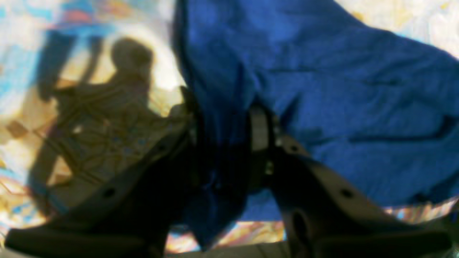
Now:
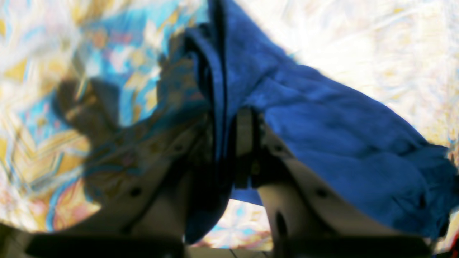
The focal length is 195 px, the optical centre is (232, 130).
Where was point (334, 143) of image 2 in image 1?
[348, 74]
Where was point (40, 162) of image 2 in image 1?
out of view
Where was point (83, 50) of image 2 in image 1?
out of view
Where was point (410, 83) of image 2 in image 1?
out of view
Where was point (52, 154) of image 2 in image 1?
out of view
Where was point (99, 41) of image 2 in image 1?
out of view
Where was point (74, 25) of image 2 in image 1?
out of view
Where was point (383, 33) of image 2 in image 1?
out of view
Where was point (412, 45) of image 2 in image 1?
out of view
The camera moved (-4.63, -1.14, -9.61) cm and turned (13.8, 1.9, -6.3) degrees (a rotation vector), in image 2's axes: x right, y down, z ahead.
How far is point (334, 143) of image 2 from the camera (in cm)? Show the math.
In image 1: (348, 74)
Lens distortion: small
Corrected for the turn = (348, 74) rotated by (-13.8, -1.9, 6.3) degrees = (339, 135)
Shift in y = 135 − 143 = -8 px, too small to triangulate
Depth by eye ≈ 22.7 cm
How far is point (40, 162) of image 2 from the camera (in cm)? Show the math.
In image 1: out of view, so can't triangulate
Depth by eye ≈ 14.1 cm
